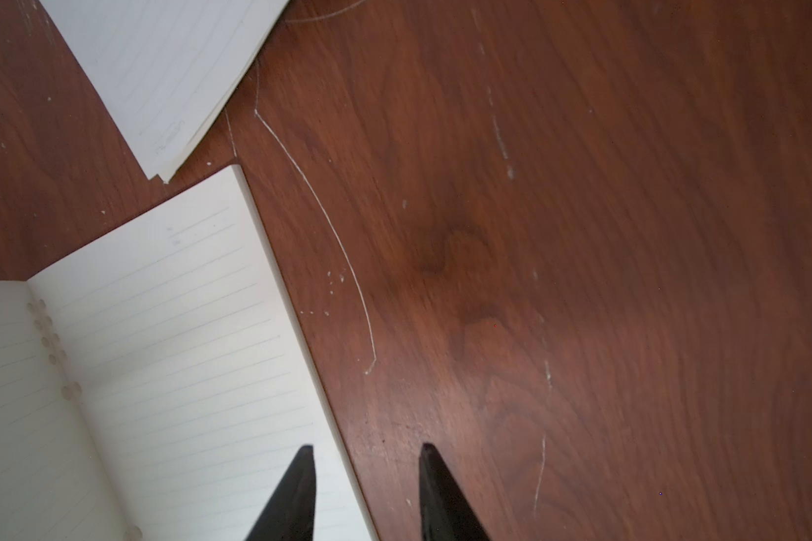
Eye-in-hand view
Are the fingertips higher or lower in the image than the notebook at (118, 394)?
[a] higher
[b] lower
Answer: [b]
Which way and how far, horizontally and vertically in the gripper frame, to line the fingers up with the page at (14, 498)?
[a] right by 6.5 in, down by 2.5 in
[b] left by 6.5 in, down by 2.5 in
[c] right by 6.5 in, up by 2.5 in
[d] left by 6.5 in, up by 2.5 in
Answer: [b]
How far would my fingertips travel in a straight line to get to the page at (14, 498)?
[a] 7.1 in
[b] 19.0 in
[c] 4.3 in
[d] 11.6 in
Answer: [a]
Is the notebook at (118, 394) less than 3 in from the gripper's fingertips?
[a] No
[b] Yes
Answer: [a]
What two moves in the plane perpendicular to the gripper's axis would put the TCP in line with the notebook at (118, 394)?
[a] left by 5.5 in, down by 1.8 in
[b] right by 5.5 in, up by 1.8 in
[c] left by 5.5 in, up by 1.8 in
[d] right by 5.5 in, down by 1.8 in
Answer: [a]
